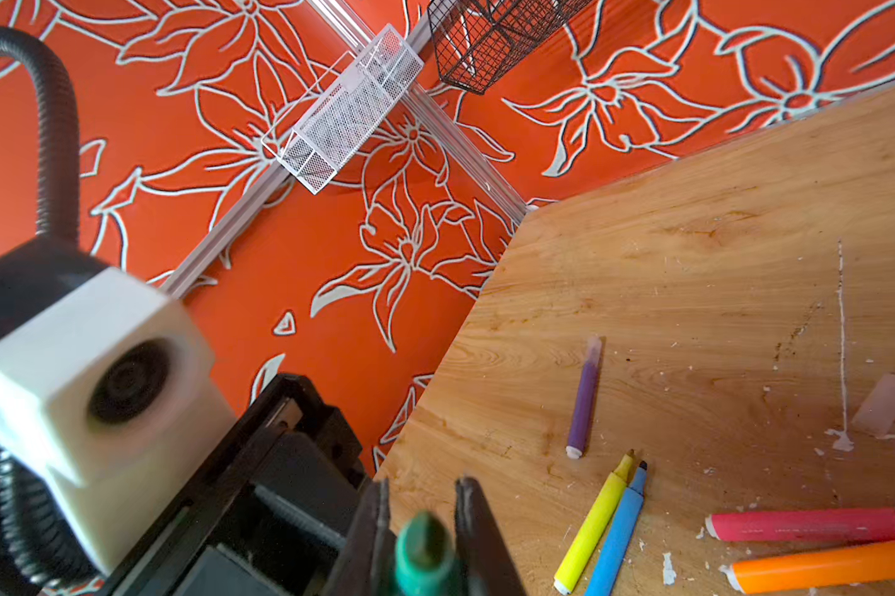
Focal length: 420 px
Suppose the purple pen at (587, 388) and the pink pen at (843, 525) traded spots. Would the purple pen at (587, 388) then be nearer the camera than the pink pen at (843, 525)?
yes
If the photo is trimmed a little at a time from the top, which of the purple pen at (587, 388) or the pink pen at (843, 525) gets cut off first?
the purple pen
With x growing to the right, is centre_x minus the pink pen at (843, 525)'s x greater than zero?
no
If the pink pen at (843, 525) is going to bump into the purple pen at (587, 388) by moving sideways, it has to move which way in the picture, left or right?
left
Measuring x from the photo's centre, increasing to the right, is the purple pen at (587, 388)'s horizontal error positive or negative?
positive
